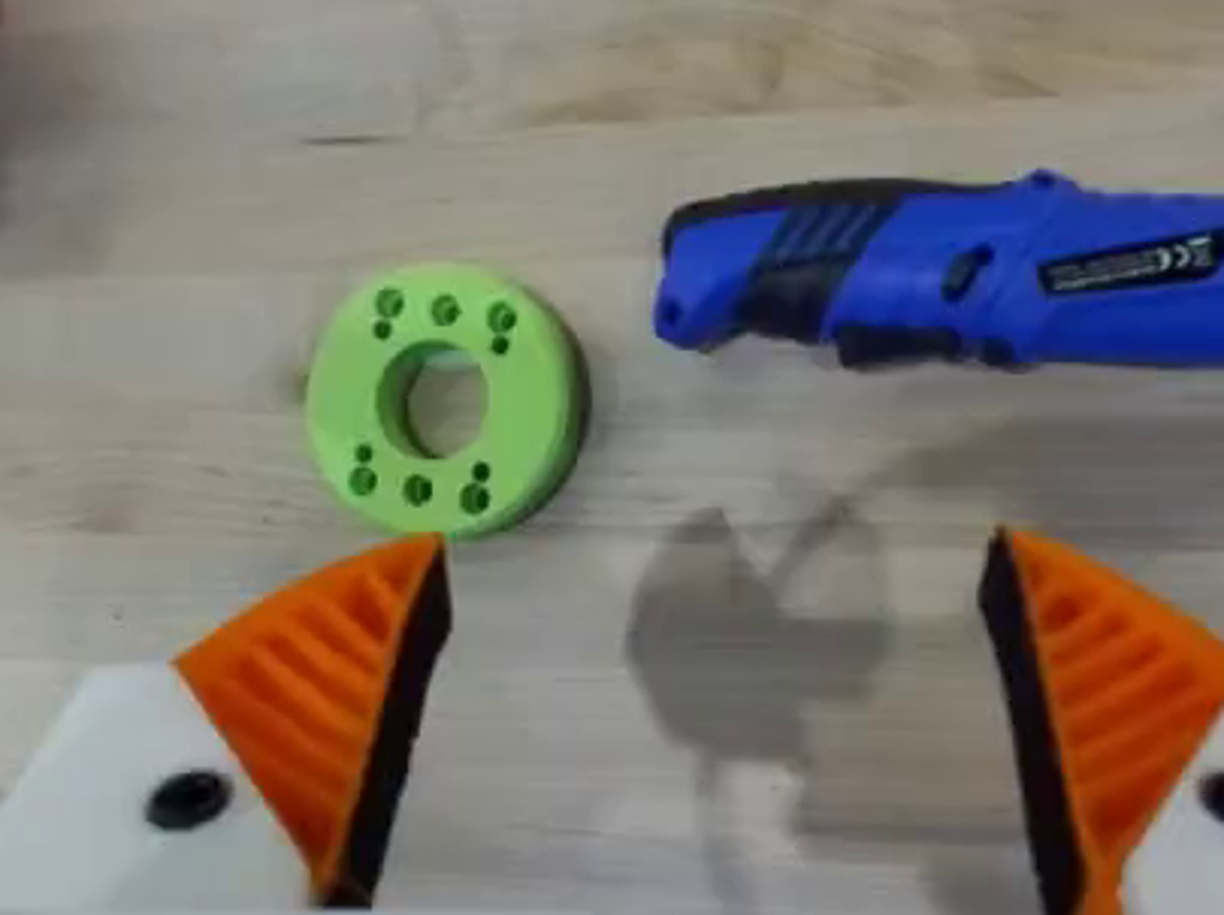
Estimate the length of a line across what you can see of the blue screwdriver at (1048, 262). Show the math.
Actual size ≈ 5.0 cm
Endpoints: (1048, 173), (1048, 360)
Size in pixels = 360 - 173 = 187 px
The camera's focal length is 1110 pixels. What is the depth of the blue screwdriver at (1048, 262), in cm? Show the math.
Depth = focal length · actual size / size in pixels = 1110 · 5.0 / 187 = 29.7 cm
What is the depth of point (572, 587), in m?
0.360
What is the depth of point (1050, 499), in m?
0.332
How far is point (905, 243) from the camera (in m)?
0.293
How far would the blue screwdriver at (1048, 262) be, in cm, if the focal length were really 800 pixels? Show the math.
Depth = focal length · actual size / size in pixels = 800 · 5.0 / 187 = 21.4 cm
